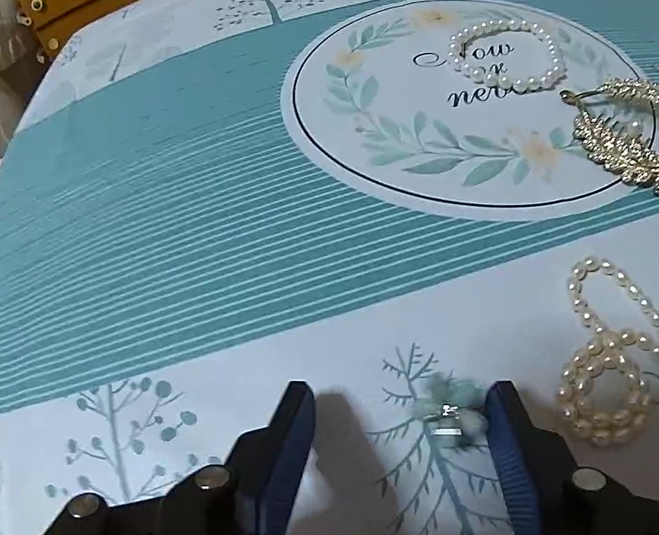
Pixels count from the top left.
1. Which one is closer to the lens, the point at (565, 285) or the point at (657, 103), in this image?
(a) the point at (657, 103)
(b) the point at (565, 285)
(b) the point at (565, 285)
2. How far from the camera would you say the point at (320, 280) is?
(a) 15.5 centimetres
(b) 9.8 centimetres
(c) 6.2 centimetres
(a) 15.5 centimetres
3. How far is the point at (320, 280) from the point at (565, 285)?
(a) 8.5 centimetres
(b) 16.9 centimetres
(a) 8.5 centimetres
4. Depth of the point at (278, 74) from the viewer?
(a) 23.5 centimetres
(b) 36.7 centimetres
(a) 23.5 centimetres
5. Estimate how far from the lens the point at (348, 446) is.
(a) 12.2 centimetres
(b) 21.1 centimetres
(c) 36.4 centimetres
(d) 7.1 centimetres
(a) 12.2 centimetres
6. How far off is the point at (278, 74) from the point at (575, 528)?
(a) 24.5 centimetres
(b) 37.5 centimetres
(a) 24.5 centimetres
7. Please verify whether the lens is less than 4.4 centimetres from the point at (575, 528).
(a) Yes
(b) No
(b) No
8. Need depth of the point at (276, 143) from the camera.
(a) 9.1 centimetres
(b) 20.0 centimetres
(b) 20.0 centimetres
